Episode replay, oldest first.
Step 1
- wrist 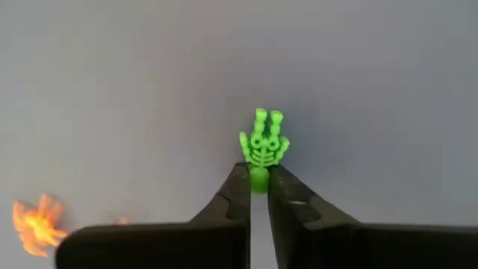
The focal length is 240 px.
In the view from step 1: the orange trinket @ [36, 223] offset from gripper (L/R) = left by 13.0 centimetres
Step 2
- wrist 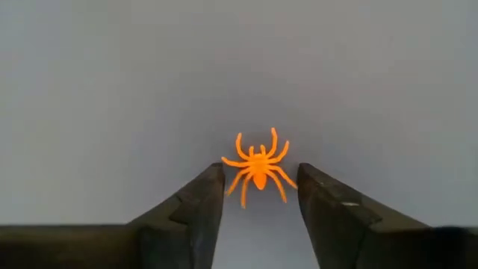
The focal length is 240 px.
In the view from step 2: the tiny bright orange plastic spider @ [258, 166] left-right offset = left by 0.2 centimetres
